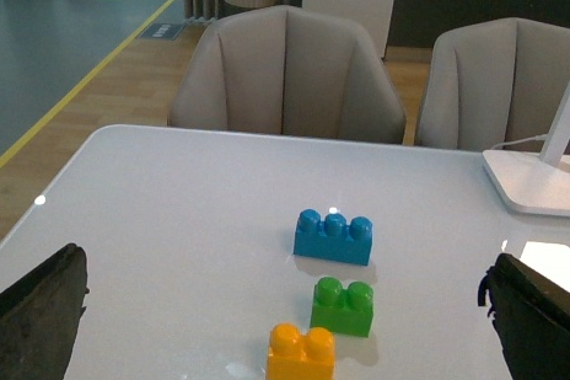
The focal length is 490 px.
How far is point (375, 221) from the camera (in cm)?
70.0
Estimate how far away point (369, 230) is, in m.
0.597
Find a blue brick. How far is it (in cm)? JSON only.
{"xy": [332, 240], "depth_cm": 60.6}
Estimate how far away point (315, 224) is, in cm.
60.4
